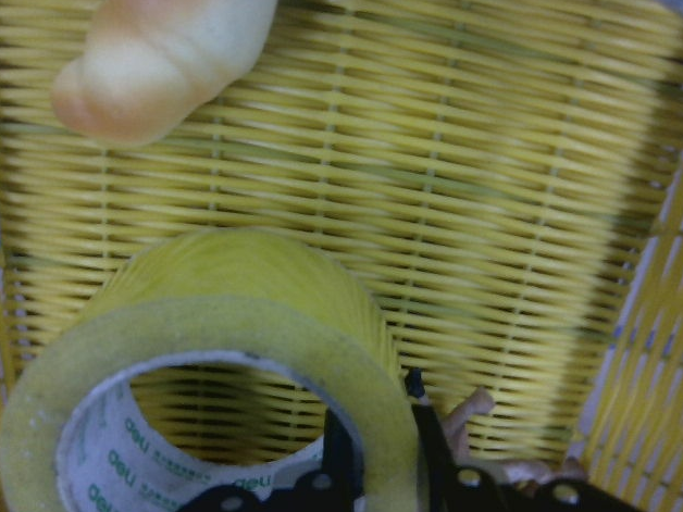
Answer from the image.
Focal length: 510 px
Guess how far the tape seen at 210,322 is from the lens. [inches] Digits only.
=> 4.3
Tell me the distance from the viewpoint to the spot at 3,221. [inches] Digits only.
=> 6.4
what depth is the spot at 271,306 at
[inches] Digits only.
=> 4.4
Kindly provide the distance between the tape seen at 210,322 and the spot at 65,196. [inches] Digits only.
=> 3.3
